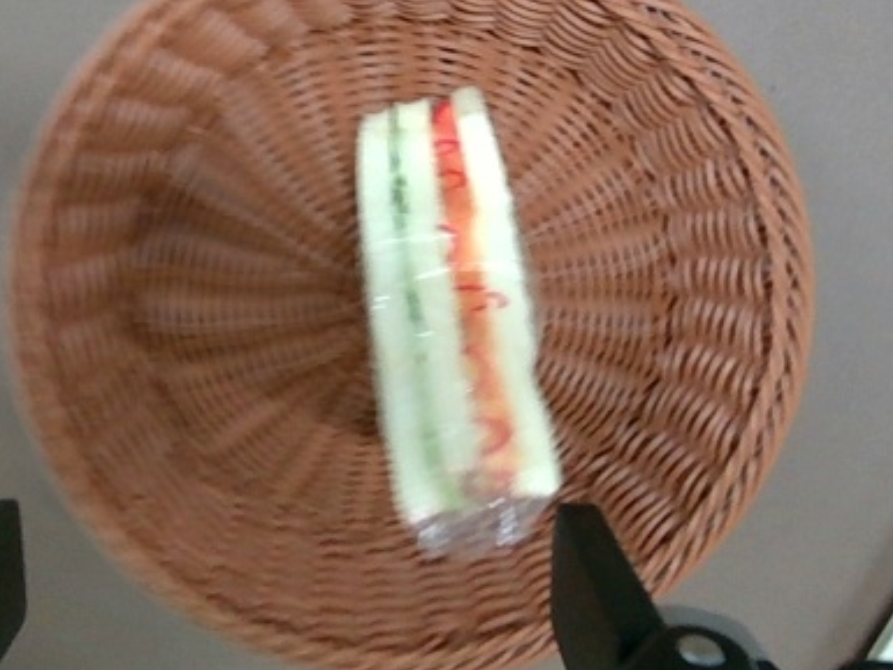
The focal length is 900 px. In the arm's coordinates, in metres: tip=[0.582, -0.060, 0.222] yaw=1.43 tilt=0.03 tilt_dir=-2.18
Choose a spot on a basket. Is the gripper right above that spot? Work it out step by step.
Basket: at (186, 309)
Where the gripper would land: (342, 278)
Gap right in the picture ≈ -0.065 m
Gap up in the picture ≈ -0.013 m
Picture right, in the arm's axes = (cos(yaw), sin(yaw)) = (cos(1.43), sin(1.43)) = (0.140, 0.990)
Picture up, in the arm's axes = (-sin(yaw), cos(yaw)) = (-0.990, 0.140)
Move = gap right · picture right + gap up · picture up = -0.065 · (0.140, 0.990) + (-0.013) · (-0.990, 0.140) = (0.004, -0.066) m
Target = tip + move = (0.582, -0.060) + (0.004, -0.066) = (0.586, -0.126) m
Distance to move = √(0.004² + (-0.066)²) = 0.066 m
Lined up (within 0.02 m)? 0.066 ≥ 0.02, so no
